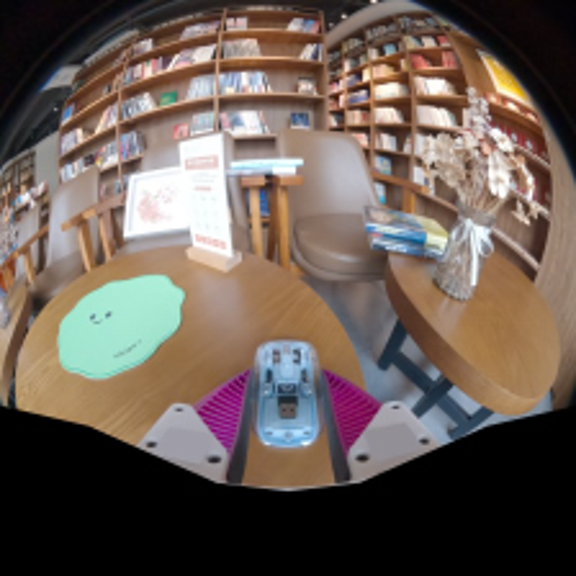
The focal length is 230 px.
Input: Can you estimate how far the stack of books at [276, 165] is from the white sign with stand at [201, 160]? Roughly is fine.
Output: 37 cm
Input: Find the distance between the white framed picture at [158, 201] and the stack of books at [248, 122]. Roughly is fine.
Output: 115 cm
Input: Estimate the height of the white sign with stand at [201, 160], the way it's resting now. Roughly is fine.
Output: 21 cm
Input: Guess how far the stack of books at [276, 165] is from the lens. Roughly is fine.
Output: 60 cm
